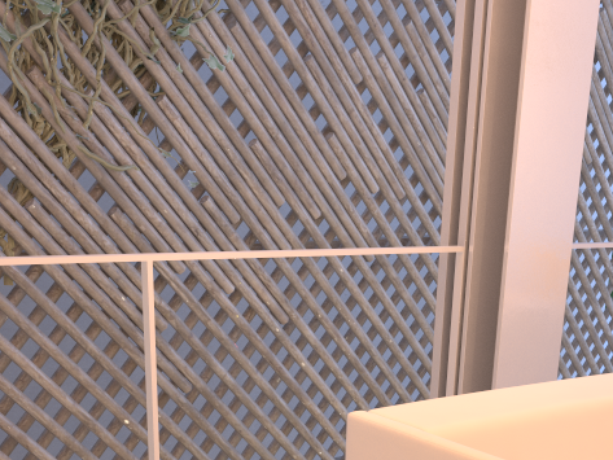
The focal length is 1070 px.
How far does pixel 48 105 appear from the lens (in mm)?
2961

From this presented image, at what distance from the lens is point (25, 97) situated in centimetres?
290

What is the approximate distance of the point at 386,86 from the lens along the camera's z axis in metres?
3.75

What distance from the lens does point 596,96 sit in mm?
4533

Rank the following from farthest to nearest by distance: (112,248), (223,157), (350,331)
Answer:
(350,331) → (223,157) → (112,248)

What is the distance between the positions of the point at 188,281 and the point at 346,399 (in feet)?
2.65

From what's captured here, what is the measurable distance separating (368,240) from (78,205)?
3.56 feet

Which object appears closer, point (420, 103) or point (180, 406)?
point (180, 406)

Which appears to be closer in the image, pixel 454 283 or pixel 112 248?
pixel 454 283

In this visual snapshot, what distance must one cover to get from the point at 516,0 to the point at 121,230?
161 cm

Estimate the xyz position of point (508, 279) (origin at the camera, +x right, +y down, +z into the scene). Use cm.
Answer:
(32, 7, 174)

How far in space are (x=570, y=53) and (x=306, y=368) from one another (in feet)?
6.60

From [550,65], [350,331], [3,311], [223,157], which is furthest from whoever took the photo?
[350,331]

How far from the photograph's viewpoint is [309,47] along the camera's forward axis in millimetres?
3536

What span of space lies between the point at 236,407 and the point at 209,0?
45.3 inches

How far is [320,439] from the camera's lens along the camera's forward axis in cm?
376

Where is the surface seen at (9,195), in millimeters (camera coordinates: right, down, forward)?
(-733, -67, 2896)

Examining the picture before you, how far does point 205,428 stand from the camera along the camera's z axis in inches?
131

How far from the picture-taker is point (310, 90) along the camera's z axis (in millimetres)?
3542

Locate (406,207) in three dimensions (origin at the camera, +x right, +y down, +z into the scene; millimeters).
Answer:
(491, -97, 5539)

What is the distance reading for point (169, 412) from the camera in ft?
15.9

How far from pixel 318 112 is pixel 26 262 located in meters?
2.32

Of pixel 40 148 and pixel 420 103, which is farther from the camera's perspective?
pixel 420 103
